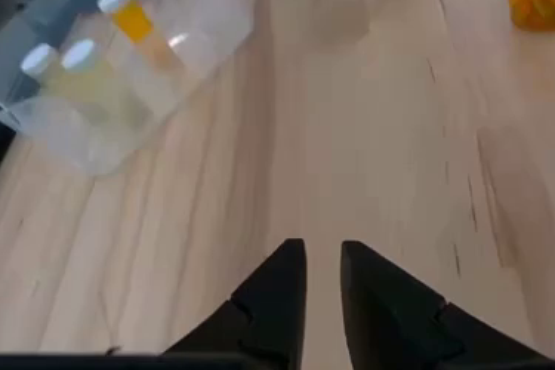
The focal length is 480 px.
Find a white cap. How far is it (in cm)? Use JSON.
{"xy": [42, 55], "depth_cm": 35.4}
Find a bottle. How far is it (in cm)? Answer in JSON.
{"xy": [117, 3], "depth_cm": 35.4}
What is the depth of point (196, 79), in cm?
36.1
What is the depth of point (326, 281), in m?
0.224
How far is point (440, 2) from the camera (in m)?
0.303
